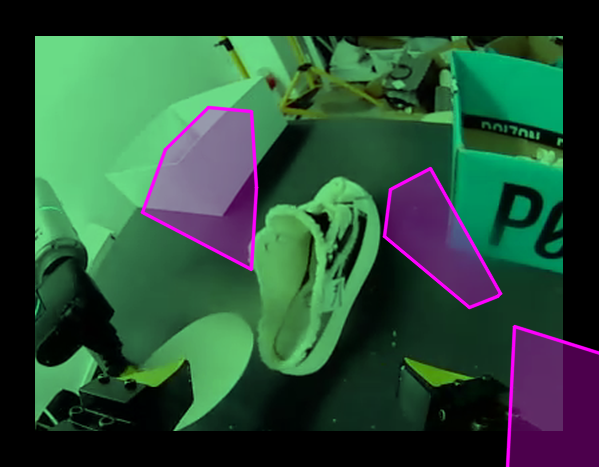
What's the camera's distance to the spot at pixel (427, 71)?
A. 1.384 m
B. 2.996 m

A. 1.384 m

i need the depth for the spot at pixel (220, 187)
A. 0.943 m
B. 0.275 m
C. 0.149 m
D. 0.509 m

D. 0.509 m

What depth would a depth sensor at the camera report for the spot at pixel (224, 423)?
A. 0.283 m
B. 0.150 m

A. 0.283 m

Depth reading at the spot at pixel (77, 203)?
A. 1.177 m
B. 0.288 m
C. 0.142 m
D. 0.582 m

A. 1.177 m

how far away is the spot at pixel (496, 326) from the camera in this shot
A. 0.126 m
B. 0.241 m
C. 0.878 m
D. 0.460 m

B. 0.241 m

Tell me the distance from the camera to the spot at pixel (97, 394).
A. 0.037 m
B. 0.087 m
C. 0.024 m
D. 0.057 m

D. 0.057 m

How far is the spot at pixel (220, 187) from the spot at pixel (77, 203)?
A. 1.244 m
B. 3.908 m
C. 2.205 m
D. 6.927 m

A. 1.244 m

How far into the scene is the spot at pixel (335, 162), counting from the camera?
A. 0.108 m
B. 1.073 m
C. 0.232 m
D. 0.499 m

D. 0.499 m

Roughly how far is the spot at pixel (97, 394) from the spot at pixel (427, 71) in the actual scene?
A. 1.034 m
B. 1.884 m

B. 1.884 m

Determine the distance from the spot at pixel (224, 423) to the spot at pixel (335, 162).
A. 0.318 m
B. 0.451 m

B. 0.451 m

